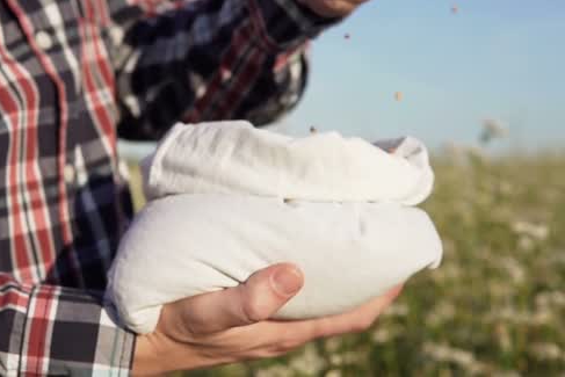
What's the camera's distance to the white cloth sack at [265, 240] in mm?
~730mm
